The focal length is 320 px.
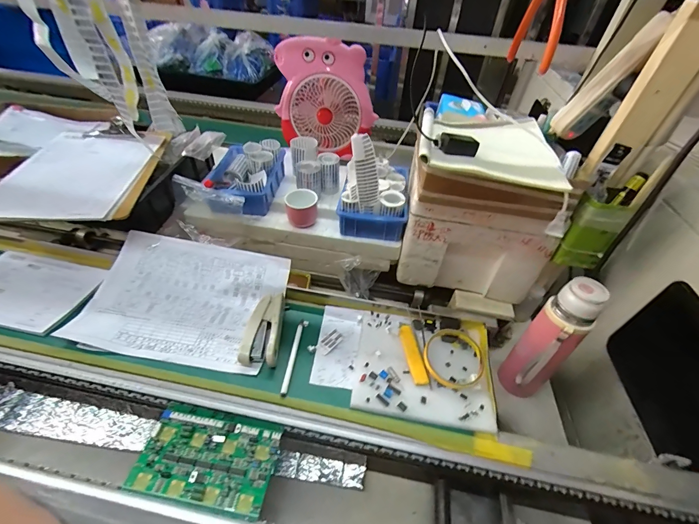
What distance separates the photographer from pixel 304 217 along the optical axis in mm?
622

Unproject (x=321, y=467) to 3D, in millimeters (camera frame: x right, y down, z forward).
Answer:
(-41, 300, 464)

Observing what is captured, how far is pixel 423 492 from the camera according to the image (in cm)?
45.4

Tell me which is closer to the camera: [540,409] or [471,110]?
[540,409]

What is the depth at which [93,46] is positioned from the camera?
532 mm

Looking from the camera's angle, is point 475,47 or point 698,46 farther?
point 475,47

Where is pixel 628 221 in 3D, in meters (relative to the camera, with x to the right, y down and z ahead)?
(0.406, -0.059, 0.463)

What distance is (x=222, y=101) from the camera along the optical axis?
129.3cm

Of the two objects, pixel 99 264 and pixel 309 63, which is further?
pixel 309 63

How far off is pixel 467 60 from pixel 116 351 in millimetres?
1346

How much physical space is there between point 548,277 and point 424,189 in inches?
12.73

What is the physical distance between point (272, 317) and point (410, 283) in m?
0.296

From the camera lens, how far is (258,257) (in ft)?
1.814

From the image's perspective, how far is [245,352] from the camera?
0.448 m

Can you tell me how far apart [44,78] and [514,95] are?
2.031 metres

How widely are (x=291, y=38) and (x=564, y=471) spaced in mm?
948

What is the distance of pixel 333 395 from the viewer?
1.416 ft

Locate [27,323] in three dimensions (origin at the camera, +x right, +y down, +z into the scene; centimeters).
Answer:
(-48.6, 9.3, 47.9)

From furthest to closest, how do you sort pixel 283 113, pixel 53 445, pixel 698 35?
pixel 283 113 > pixel 53 445 > pixel 698 35

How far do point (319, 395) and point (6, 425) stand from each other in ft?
1.574

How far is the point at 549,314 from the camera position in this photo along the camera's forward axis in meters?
0.469

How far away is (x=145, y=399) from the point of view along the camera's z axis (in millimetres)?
427

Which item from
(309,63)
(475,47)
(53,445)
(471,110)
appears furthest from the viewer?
(309,63)
